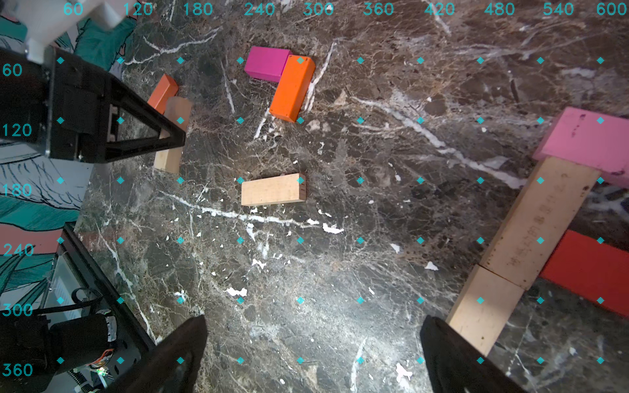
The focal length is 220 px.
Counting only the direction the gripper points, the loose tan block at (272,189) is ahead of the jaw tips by 6 inches.
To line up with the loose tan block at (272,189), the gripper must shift left.
